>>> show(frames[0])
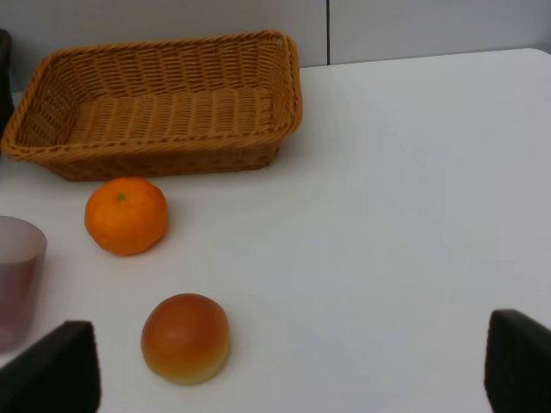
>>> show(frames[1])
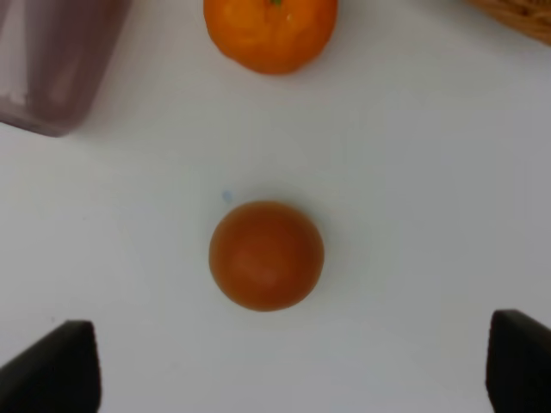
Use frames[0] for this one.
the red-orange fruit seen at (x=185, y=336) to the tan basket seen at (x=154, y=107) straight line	31.4 centimetres
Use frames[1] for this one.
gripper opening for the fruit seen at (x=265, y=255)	6.5 centimetres
